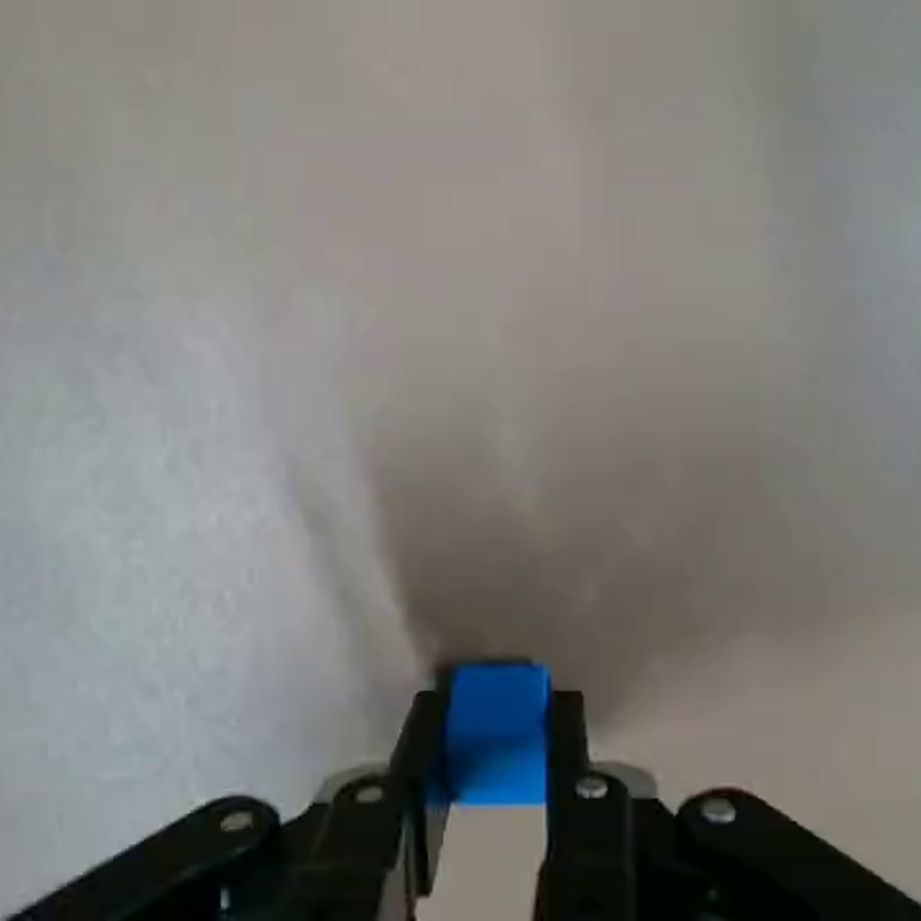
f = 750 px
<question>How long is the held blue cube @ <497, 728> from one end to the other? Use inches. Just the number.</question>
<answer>1.1</answer>
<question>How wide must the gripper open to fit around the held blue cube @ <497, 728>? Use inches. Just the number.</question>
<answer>0.8</answer>
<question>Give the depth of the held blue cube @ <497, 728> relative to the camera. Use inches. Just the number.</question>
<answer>5.3</answer>
